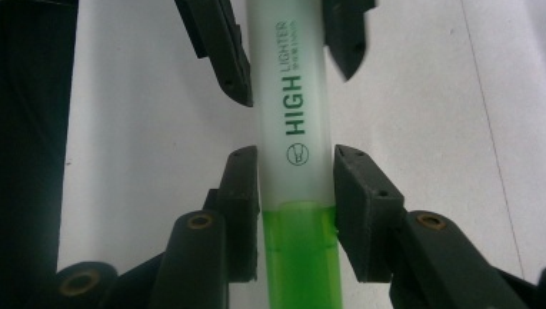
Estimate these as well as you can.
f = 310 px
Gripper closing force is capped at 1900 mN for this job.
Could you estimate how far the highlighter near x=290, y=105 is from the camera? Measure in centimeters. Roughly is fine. 8 cm
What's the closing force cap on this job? 1900 mN
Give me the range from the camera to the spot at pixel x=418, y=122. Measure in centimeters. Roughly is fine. 15 cm
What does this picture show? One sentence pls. A close-up of a black gripper around a white and green highlighter, over a pale surface.
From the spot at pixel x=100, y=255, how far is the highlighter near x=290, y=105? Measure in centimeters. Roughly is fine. 11 cm
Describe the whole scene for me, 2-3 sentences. A highlighter with a white label section and a translucent green end sits between the dark jaws of a gripper. Behind it is a plain whitish surface with a thin line running down the right side. The far left edge of the view is dark.
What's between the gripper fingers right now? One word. Highlighter
